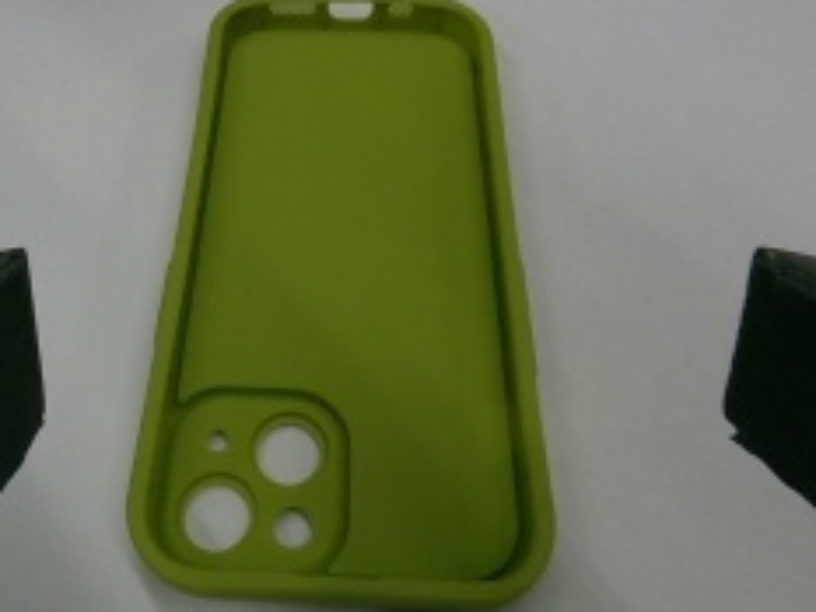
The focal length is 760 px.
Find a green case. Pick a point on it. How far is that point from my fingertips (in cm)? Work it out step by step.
Where the fingertips would meet: pixel (372, 287), depth ~ 11.2 cm
Green case: pixel (344, 421), depth ~ 15.8 cm
Ahead = object depth - fingertip depth = 15.8 - 11.2 = 4.6 cm
Right of the fingertips ~ -0.2 cm
Down from the fingertips ~ 3.1 cm
Total distance = sqrt(ahead**2 + right**2 + down**2) = sqrt(4.6**2 + (-0.2)**2 + 3.1**2) = 5.6 cm
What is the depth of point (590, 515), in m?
0.149
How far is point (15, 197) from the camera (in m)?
0.191
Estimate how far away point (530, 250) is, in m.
0.184
